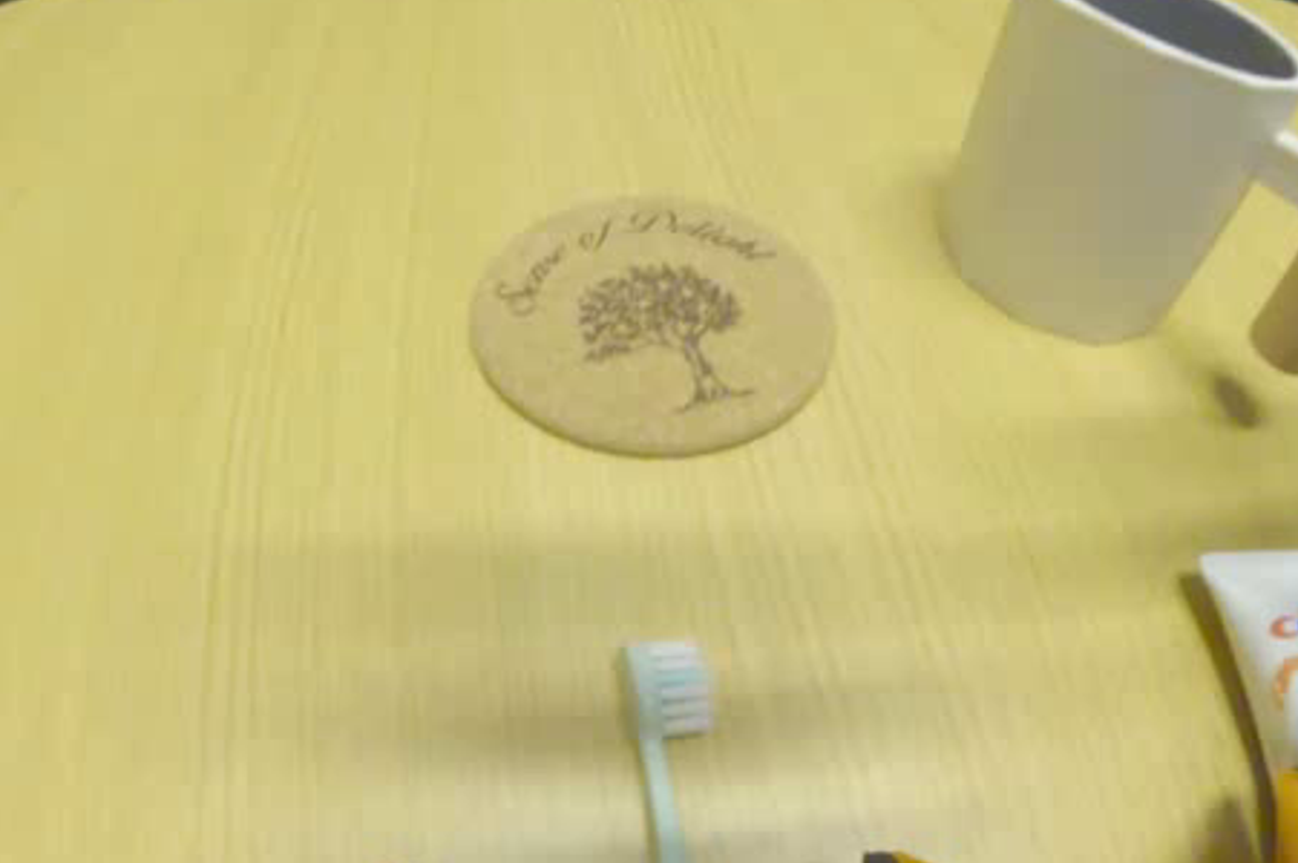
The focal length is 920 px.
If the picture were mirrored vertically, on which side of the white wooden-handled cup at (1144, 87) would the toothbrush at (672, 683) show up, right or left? left
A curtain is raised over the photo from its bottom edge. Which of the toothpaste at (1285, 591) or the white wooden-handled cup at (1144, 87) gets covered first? the toothpaste
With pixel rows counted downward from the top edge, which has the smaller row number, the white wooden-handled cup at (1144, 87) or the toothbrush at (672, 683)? the white wooden-handled cup
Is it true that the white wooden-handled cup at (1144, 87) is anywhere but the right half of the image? no
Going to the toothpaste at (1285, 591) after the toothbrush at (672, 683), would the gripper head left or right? right
